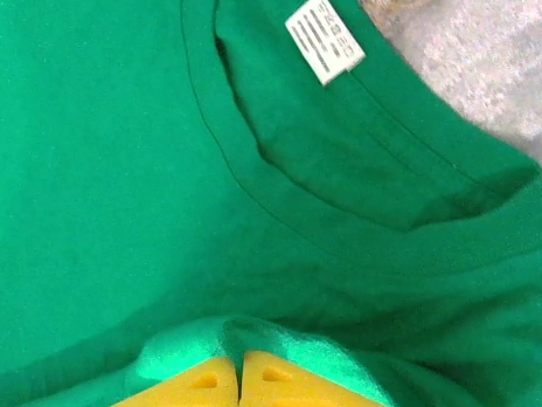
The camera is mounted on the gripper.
How much farther from the camera is the spot at (164, 171) than the spot at (425, 351) (inches)?
1.8
What is the distance between the camera and the spot at (195, 172) (inches)?
8.9
Need depth of the spot at (18, 363) from the camera. (Unit: inches)
14.8
